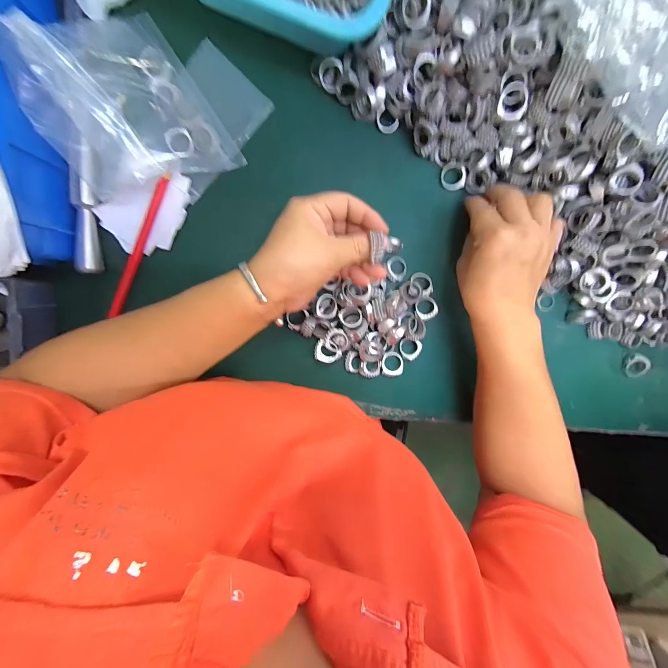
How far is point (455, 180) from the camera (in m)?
0.306
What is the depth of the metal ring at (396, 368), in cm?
33.2
